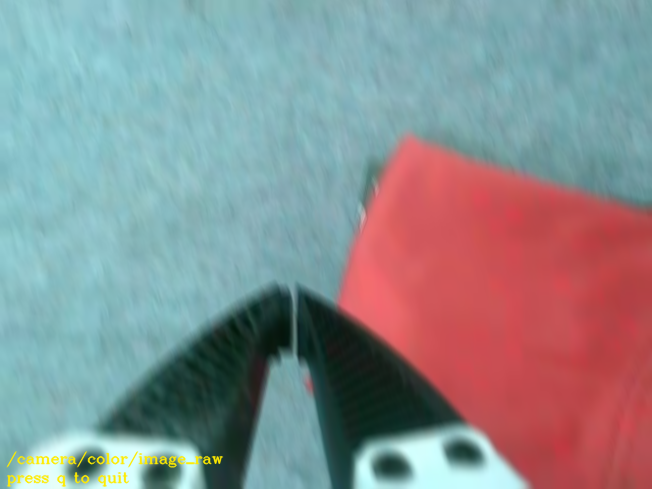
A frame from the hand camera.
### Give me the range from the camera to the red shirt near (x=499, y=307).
23.2 centimetres

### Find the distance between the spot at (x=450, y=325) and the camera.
23.1 centimetres

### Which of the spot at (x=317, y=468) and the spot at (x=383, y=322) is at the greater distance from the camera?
The spot at (x=317, y=468)

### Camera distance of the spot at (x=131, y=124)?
31.1 centimetres

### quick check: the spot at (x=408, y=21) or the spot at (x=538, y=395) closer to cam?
The spot at (x=538, y=395)

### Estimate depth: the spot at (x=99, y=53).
31.7 centimetres

